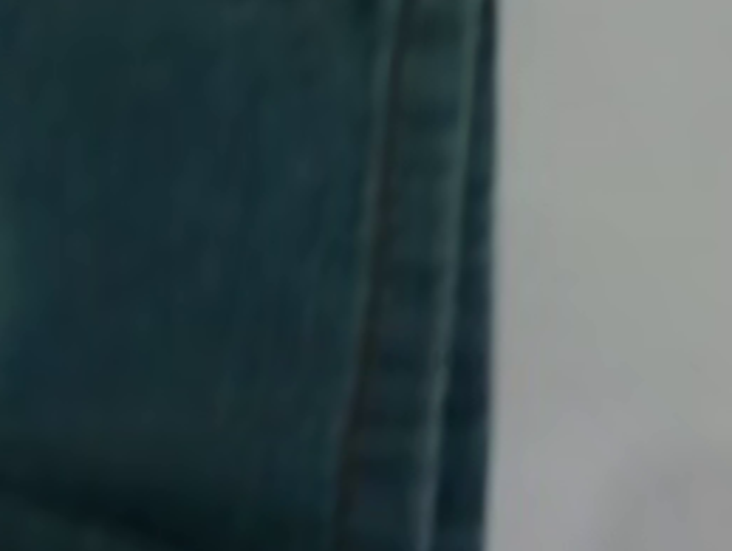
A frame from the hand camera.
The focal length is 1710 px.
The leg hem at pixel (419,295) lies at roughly 324 mm from the camera.
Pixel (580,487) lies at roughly 316 mm from the camera.
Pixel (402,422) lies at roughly 306 mm from the camera.
